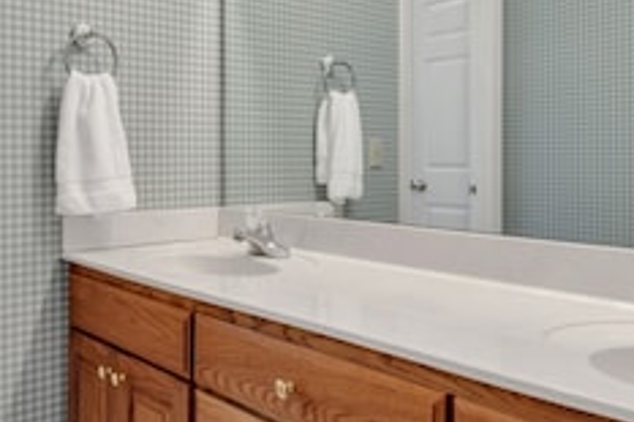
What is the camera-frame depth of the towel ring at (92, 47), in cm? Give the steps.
Opposite edges: (62, 49), (119, 49)
Actual span parallel to the image plane ~ 14.9 cm
Span in pixels = 119 - 62 = 57 px
Focal length ~ 710 px
Depth = focal length * actual span / span in pixels = 710 * 14.9 / 57 = 185.6 cm
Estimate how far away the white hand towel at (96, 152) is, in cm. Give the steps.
Opposite edges: (87, 72), (93, 215)
Actual span parallel to the image plane ~ 36.1 cm
Span in pixels = sqrt((93 - 87)**2 + (215 - 72)**2) = 143 px
Depth = focal length * actual span / span in pixels = 710 * 36.1 / 143 = 179.2 cm
